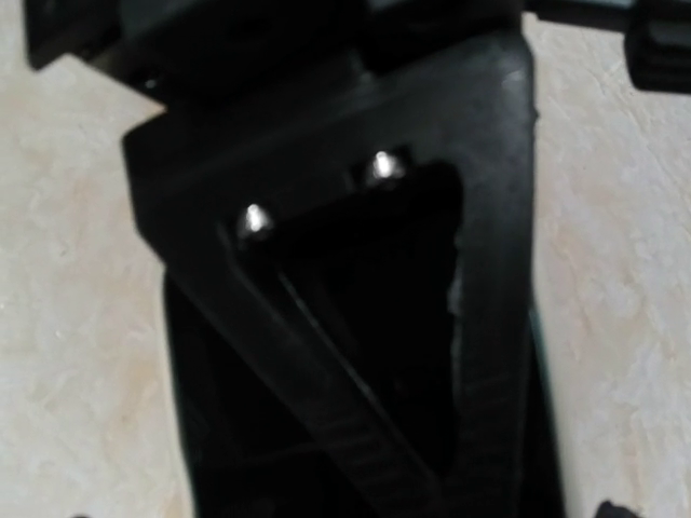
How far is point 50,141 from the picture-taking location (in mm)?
241

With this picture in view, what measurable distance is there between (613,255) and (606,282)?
2.5cm

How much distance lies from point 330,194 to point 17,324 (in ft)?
0.611

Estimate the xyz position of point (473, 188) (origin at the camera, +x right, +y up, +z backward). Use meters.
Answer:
(0.018, 0.010, -0.074)

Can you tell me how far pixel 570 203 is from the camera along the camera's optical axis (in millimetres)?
347

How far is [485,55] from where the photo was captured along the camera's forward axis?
6.9 cm

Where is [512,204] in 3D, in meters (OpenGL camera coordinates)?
(0.023, 0.007, -0.073)

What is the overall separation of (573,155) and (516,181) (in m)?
0.335

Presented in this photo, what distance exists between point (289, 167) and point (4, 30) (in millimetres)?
269

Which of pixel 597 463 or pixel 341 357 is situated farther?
pixel 597 463

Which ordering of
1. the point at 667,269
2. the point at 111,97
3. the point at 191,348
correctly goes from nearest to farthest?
the point at 191,348
the point at 111,97
the point at 667,269

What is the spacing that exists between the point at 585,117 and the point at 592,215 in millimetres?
93

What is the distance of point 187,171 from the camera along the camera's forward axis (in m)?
0.081

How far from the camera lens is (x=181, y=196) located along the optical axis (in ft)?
0.269

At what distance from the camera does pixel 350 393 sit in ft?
0.276

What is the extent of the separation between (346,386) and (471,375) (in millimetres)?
19

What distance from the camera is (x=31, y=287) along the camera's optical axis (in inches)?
8.38

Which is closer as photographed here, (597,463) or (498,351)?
(498,351)

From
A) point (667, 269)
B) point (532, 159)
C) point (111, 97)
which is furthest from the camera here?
point (667, 269)

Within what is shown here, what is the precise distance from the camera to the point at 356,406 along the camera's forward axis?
0.084 meters

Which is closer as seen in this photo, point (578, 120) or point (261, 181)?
point (261, 181)

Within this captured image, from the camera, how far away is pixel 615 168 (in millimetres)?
382

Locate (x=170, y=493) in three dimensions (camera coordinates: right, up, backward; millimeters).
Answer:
(-67, -92, -201)
